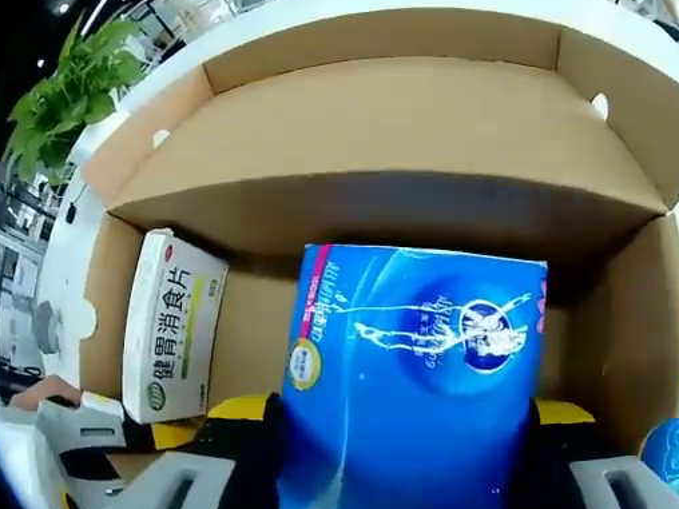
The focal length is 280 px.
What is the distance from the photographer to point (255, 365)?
168 mm

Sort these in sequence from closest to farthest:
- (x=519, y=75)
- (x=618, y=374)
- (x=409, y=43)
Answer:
(x=618, y=374), (x=519, y=75), (x=409, y=43)

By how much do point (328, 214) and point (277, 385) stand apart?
0.371 feet

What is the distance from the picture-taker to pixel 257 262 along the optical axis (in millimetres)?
189

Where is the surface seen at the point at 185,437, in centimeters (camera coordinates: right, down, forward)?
(-11.6, 12.3, 14.6)

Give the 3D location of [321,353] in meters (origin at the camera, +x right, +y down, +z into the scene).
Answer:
(-0.007, 0.036, 0.099)

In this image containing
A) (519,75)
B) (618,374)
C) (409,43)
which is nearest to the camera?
(618,374)

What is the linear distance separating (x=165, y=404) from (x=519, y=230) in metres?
0.205

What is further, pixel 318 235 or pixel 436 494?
pixel 318 235

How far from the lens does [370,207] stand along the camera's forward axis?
9.8 cm

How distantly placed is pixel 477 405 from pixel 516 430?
0.019 meters

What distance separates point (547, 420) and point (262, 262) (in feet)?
0.594

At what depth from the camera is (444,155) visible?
0.254 feet

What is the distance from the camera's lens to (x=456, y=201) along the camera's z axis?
83mm

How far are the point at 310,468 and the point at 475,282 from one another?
3.75 inches

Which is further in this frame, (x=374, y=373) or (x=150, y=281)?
(x=150, y=281)

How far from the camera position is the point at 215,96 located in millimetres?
209

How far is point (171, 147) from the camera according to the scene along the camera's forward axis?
156 millimetres

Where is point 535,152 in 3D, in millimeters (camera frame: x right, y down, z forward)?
(61, -35, 71)

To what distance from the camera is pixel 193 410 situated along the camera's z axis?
154 mm

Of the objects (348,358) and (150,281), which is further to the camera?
(150,281)

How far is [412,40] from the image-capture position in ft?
0.485

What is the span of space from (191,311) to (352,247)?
12.1 cm
